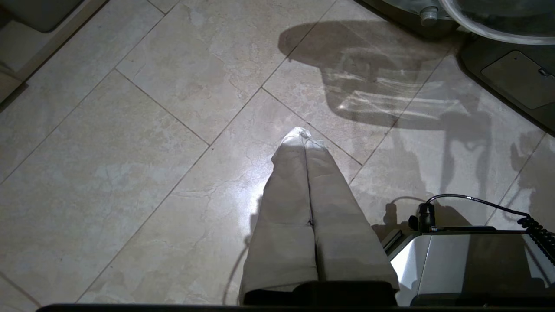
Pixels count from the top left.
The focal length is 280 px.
Operator: When you look at this photo, can you tell me which of the two, the surface at (532, 294) or the surface at (148, 224), is positioned farther away from the camera that took it?
(A) the surface at (148, 224) (B) the surface at (532, 294)
Robot: A
Operator: In the actual world, the surface at (412, 115) is how far from the surface at (176, 21)?
(A) 0.325 m (B) 0.697 m
Robot: B
Operator: Checking: how far is the surface at (412, 115) from my camera right now?
(A) 1.082 m (B) 0.758 m
Robot: B
Operator: Tell me if the surface at (74, 80) is beyond 0.48 m from the camera.
(A) No (B) Yes
Robot: B
Operator: What's the camera depth reading for the surface at (553, 180)?
(A) 0.738 m (B) 2.139 m (C) 1.256 m
Robot: A
Operator: Find the depth of the surface at (22, 224).
(A) 0.375 m (B) 0.694 m
Robot: B
